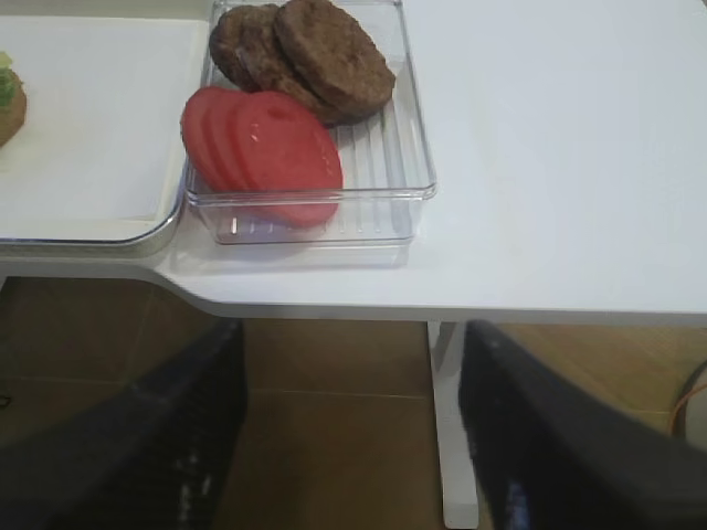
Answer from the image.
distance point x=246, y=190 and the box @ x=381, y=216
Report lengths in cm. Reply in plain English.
That's roughly 9.1 cm.
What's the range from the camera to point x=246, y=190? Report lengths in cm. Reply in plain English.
Approximately 28.6 cm.
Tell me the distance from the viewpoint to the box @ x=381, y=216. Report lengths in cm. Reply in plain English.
The camera is 33.8 cm from the box @ x=381, y=216.
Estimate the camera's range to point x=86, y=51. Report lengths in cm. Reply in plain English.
Close to 41.8 cm.
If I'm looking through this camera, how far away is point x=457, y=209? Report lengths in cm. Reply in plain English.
Its depth is about 34.6 cm.
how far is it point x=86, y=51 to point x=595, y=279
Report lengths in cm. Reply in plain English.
About 40.0 cm.
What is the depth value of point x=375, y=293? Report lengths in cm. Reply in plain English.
Roughly 30.7 cm from the viewpoint.
